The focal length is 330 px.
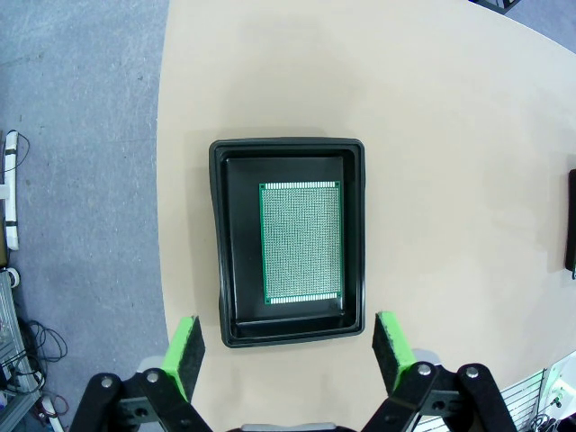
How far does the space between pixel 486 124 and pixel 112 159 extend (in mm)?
1184

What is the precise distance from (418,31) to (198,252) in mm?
352

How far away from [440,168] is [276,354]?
0.274m

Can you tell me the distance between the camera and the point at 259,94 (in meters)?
0.300

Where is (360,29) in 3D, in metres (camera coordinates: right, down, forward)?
(0.079, -0.211, 0.310)

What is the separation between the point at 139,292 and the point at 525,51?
1.348 meters

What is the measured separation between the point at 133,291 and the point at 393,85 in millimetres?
1172

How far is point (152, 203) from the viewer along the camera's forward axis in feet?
3.713

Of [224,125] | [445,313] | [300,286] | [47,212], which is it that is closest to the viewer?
[224,125]

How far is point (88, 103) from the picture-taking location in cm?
105.0

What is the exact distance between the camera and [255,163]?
301 millimetres

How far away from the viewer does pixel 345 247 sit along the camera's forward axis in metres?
0.318

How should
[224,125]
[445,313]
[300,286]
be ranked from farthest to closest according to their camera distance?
[445,313]
[300,286]
[224,125]

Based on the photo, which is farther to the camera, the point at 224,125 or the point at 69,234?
the point at 69,234

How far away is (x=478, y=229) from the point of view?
357 mm

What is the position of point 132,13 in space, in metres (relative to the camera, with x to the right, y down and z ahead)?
(-0.642, -0.849, 1.035)

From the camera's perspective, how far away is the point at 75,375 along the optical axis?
1.127m

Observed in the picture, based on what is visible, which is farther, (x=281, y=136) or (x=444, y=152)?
(x=444, y=152)

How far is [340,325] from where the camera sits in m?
0.312

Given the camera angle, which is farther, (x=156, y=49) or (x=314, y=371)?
(x=156, y=49)

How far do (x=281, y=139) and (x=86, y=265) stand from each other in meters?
1.172

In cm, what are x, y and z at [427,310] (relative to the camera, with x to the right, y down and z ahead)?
(16.5, 10.7, 35.3)

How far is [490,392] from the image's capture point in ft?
0.252
